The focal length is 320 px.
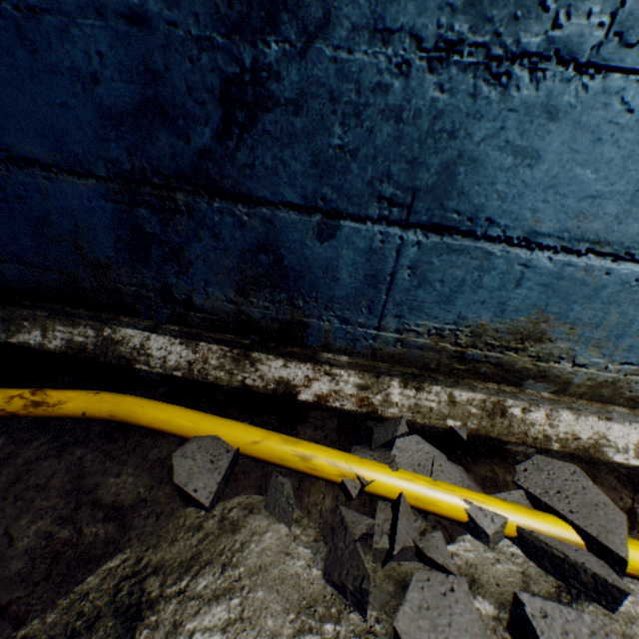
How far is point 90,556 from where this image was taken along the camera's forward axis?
0.68m

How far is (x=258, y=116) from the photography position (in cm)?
69

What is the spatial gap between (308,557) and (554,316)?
836 millimetres

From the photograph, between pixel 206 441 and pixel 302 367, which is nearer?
pixel 206 441

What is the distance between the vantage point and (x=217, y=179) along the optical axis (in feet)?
2.56

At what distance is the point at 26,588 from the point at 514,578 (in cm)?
101

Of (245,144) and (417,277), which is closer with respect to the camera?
(245,144)

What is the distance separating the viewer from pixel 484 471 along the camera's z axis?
0.94 metres

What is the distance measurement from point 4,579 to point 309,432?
712 millimetres

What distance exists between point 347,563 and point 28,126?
4.07 feet

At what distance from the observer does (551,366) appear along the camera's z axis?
927 millimetres

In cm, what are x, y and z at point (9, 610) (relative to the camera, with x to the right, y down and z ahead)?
(-59, 55, 61)

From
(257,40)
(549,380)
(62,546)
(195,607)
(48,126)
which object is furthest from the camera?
(549,380)

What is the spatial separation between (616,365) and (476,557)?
0.65 metres

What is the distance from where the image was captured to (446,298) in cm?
86

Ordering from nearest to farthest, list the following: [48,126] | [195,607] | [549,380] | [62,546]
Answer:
[195,607] < [62,546] < [48,126] < [549,380]

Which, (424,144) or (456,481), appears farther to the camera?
(456,481)

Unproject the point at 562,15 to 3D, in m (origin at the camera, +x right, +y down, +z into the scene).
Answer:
(0.41, -0.51, 0.54)

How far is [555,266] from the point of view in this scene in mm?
766

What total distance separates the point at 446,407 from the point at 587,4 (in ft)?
3.05

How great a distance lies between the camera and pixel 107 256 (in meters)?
0.96

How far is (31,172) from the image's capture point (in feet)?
2.79

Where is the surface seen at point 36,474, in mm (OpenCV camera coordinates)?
(-716, 393, 809)
